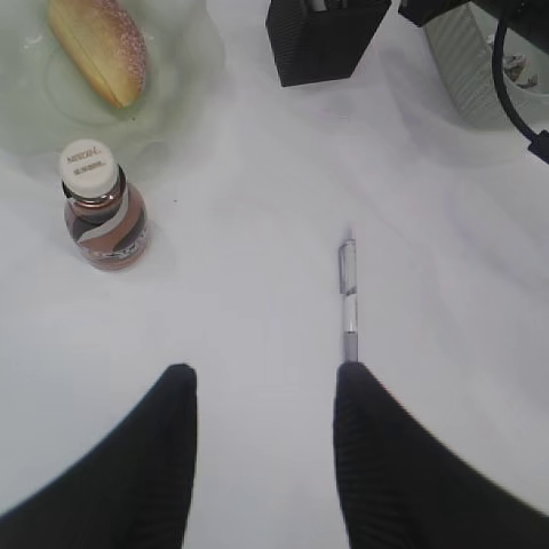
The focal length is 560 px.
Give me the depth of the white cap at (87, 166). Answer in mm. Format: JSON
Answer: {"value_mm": 325}
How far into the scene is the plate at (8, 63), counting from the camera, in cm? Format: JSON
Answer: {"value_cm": 48.8}
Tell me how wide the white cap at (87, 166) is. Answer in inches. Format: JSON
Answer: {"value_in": 1.2}
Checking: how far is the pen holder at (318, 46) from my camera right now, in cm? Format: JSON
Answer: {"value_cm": 48.5}
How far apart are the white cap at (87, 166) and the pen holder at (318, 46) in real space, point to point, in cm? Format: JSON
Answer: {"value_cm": 25.4}
